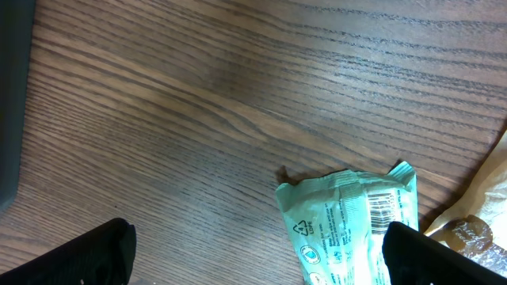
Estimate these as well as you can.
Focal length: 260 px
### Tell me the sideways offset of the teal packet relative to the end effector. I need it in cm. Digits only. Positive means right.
5.0

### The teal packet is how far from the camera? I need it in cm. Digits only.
14.6

